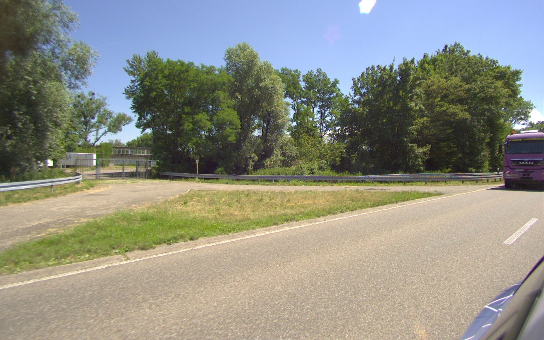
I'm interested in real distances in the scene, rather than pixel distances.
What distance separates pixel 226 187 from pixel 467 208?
42.9ft

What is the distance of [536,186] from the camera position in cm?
1956

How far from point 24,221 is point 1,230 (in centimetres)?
113

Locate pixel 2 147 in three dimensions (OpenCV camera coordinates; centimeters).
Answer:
(-1734, -123, 1831)

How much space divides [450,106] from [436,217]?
23.1 m

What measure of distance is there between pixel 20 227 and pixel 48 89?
16.6 m

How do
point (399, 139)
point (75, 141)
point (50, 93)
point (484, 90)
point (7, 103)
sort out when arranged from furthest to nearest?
point (75, 141) → point (484, 90) → point (399, 139) → point (50, 93) → point (7, 103)

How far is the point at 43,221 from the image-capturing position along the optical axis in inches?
305

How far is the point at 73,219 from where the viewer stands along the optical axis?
25.4 ft

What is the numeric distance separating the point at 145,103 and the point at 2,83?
25227 millimetres

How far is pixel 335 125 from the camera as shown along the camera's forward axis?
161 ft

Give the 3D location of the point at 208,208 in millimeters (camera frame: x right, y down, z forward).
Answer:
(-1817, 1222, 8548)

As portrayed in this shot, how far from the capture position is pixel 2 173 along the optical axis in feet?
58.3

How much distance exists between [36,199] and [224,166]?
20.3 metres

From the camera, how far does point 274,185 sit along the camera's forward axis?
20.4 m

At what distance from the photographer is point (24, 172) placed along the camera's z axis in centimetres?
1878

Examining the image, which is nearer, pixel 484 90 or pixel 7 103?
pixel 7 103

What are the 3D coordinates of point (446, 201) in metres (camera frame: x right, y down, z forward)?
(7.27, 1.36, 11.44)

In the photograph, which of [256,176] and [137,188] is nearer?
[137,188]

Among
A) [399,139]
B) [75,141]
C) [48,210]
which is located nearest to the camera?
[48,210]

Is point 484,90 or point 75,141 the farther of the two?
point 75,141

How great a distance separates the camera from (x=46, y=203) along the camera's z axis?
437 inches

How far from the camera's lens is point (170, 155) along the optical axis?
1364 inches
